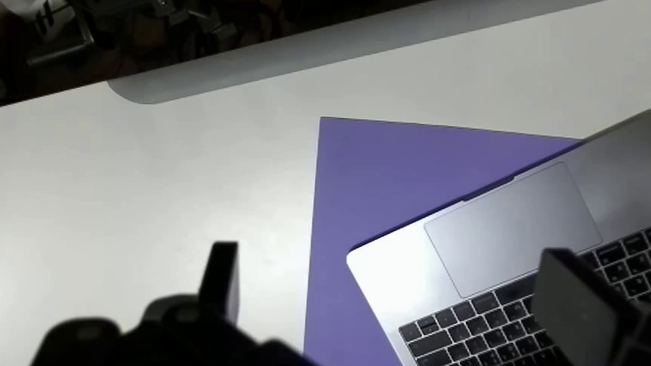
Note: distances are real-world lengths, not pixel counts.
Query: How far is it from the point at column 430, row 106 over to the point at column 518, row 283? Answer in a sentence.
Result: My estimate is 7.4in.
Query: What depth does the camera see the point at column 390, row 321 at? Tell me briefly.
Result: Roughly 22.3in.
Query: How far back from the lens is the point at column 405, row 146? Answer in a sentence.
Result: The camera is 21.1in from the point at column 405, row 146.
